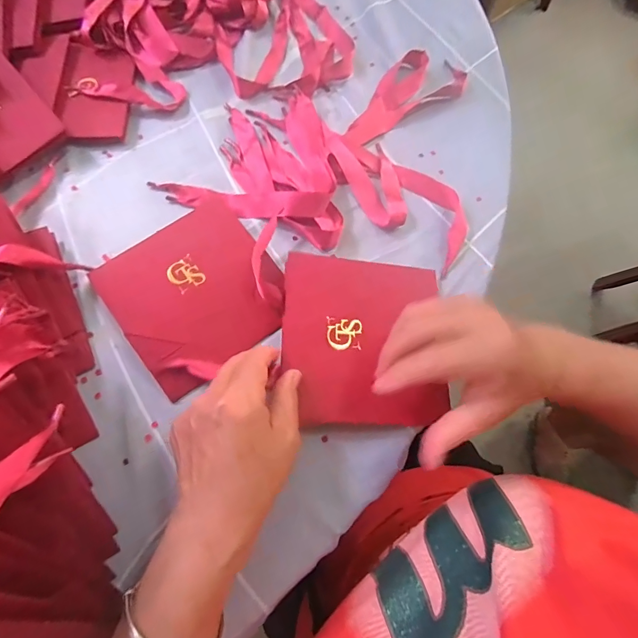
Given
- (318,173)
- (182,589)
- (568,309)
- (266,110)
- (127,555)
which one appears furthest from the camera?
(568,309)

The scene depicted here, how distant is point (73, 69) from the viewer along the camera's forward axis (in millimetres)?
419

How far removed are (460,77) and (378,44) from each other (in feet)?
0.38

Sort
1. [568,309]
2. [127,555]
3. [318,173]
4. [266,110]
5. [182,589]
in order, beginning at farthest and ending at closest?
[568,309], [266,110], [318,173], [127,555], [182,589]

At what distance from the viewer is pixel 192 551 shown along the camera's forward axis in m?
0.21

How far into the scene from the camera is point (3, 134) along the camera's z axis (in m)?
0.37

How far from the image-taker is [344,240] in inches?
14.53

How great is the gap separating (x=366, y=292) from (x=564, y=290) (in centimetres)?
144.6

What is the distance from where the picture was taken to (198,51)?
17.48 inches

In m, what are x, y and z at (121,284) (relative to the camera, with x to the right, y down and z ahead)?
(-0.174, -0.031, 0.336)

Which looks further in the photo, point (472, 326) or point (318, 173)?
point (318, 173)

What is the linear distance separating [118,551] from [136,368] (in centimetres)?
13.4

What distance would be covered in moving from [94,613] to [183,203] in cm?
32.7

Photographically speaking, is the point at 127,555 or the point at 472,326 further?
the point at 127,555

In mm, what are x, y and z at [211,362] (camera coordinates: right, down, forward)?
(-88, 35, 314)

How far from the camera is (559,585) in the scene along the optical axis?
217 millimetres

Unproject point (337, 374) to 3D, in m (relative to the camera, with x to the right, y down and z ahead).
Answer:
(0.014, 0.043, 0.308)

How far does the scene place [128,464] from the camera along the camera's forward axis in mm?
298

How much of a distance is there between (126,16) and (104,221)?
0.26 meters

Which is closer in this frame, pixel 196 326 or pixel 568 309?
pixel 196 326

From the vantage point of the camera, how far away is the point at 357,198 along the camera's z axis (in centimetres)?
38.8

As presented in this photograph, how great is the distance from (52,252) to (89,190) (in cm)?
8.4

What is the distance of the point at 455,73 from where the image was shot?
452 millimetres
